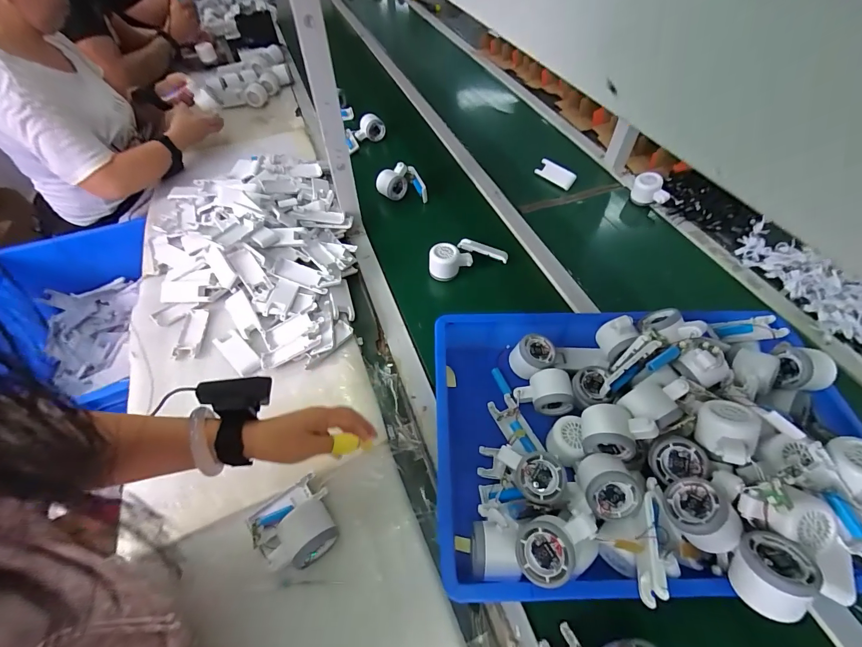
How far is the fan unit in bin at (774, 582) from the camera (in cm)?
36.6
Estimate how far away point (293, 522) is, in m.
0.441
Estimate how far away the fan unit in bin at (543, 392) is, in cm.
56.0
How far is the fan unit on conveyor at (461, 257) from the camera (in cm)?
75.5
